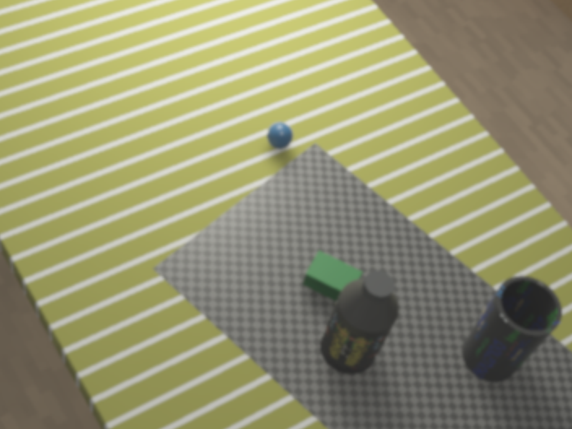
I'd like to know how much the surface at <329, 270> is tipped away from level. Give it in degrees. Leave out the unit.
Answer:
0
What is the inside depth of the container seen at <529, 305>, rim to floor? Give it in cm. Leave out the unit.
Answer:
11
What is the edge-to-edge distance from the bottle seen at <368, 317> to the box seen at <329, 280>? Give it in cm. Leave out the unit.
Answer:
2
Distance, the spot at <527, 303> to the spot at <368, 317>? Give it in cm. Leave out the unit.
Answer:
19
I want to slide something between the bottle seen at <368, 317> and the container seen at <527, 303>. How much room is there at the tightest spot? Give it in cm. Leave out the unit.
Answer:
10
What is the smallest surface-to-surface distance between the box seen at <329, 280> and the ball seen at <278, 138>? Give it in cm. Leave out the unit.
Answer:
16
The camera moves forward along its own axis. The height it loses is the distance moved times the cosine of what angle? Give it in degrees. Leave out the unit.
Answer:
37
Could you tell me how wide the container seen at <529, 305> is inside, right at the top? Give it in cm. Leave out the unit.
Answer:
6
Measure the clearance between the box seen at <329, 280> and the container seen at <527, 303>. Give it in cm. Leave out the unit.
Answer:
14
